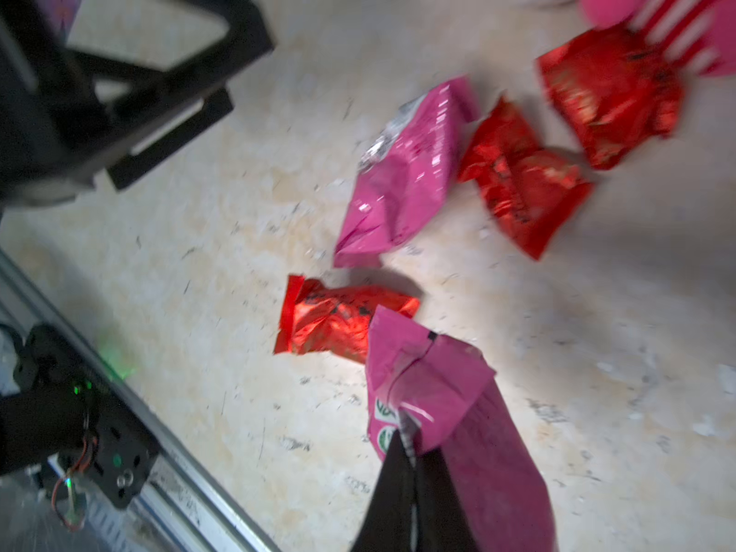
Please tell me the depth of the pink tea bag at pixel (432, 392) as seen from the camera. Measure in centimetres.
7.6 cm or so.
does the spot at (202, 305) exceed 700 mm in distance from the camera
no
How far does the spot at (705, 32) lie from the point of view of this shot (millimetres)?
123 mm, roughly.
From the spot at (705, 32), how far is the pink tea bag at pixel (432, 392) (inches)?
Best guess: 7.6 in.
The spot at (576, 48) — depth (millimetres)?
The spot at (576, 48) sits about 160 mm away.
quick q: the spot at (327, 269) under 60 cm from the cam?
yes
